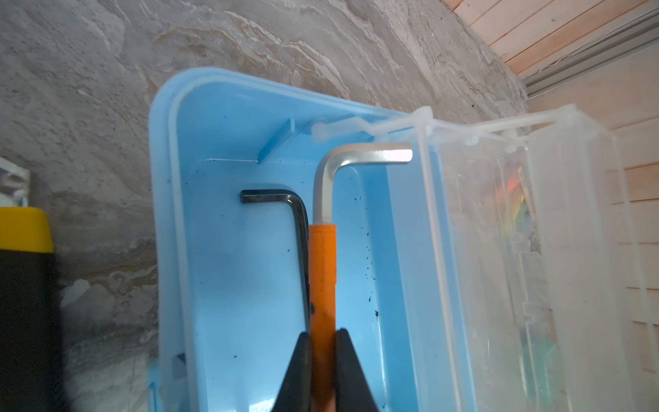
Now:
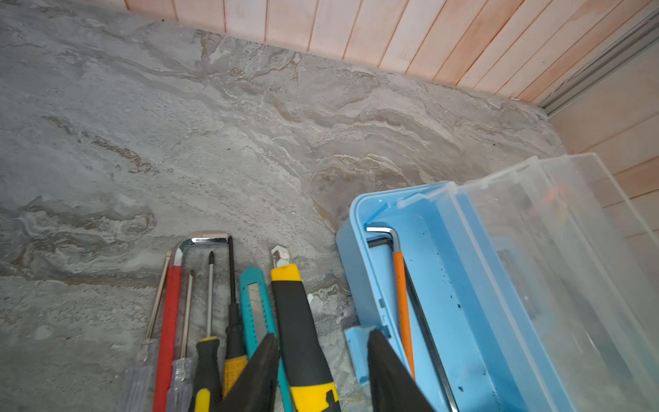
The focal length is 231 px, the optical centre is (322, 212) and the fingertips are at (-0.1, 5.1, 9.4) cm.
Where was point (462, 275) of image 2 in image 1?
[392, 272]
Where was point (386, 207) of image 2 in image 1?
[288, 130]
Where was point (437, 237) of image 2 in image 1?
[373, 209]
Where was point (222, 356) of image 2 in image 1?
out of view
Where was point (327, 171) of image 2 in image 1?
[204, 37]
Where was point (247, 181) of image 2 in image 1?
out of view
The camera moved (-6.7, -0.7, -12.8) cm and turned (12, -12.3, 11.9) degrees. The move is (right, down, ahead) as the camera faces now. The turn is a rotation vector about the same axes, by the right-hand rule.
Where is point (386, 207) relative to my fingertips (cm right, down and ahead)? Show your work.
Same point in image 1: (288, 130)
Lens distortion: small
With the camera's turn undone = (288, 130) rotated by (-12, 12.3, -11.9) degrees = (328, 185)
Shift in x = 328 - 386 = -58 px
Pixels from centre = 328 - 322 = 6 px
Depth = (focal length × move right - pixels from centre × move ahead) / shift = (231 × (-6.7) - 6 × (-12.8)) / (-58) = (-1547.7 - (-76.8)) / (-58) = -1470.9 / (-58) = 25.4 cm
Right of the camera = (x - centre x) × depth / focal length = (386 - 322) × 25.4 / 231 = 7.0 cm
Down from the camera = (y - centre y) × depth / focal length = (207 - 212) × 25.4 / 231 = -0.5 cm
From the fingertips = (right, down, depth) - fingertips = (7.0, -0.5, 25.4) - (-0.1, 5.1, 9.4) = (7.1, -5.6, 16.0) cm
Would closing now pinch that exact spot? no
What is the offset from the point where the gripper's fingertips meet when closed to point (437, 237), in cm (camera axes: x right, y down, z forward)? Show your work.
Same point in image 1: (373, 209)
Lens distortion: small
With the camera's turn undone = (373, 209) rotated by (-12, 12.3, -11.9) degrees = (433, 242)
Shift in y = 242 - 237 = 5 px, too small to triangulate
Depth by eye ≈ 31.3 cm
Right of the camera ≈ 15.6 cm
Down from the camera ≈ 3.2 cm
From the fingertips = (right, down, depth) - fingertips = (15.6, 3.2, 31.3) - (-0.1, 5.1, 9.4) = (15.7, -1.9, 21.9) cm
Would closing now pinch that exact spot? no
